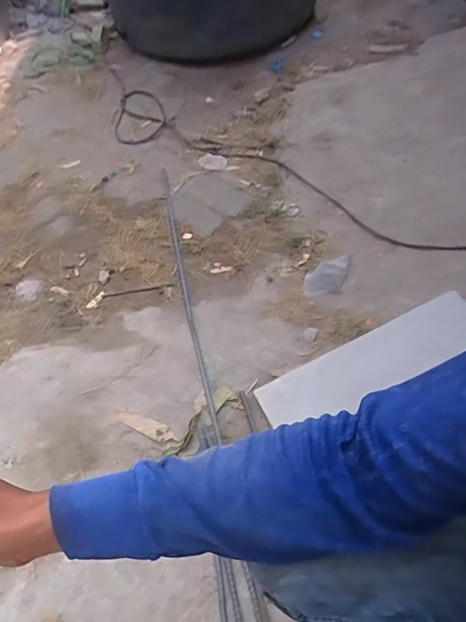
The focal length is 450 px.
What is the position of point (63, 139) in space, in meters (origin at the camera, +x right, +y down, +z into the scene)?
(-0.485, -0.487, 1.424)

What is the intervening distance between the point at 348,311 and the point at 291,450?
68.0 cm

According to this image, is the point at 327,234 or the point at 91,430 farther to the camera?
the point at 327,234

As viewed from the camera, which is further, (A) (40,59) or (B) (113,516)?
(A) (40,59)

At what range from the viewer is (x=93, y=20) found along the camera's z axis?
5.682ft

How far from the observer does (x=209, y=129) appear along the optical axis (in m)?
1.450

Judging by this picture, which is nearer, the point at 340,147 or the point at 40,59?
the point at 340,147

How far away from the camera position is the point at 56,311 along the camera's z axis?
1094mm

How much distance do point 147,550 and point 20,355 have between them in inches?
30.91

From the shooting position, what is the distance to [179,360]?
0.932 metres

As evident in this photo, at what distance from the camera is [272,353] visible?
0.933 metres

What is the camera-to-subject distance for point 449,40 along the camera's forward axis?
134.9cm

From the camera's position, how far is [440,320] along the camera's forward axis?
0.876 m

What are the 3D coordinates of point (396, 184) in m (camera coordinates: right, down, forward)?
(0.401, -0.304, 1.131)

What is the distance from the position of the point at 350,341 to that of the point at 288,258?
29.4 cm

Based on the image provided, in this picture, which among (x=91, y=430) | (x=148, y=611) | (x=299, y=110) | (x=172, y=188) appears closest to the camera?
(x=148, y=611)

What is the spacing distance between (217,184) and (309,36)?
0.640m

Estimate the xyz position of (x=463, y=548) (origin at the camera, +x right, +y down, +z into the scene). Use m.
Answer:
(0.203, 0.208, 0.366)

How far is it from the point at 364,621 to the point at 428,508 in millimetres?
143

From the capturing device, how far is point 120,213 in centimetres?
126.1

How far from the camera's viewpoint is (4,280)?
1.171 m

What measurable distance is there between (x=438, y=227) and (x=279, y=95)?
715 millimetres

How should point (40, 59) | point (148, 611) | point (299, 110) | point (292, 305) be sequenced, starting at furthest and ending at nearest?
point (40, 59), point (299, 110), point (292, 305), point (148, 611)
